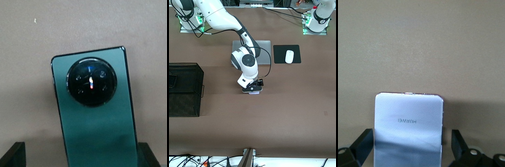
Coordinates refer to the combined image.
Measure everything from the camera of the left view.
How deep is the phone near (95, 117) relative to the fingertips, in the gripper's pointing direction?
1.7 centimeters
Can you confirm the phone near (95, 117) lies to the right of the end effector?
yes
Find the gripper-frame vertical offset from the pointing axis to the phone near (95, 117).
2.1 centimeters up
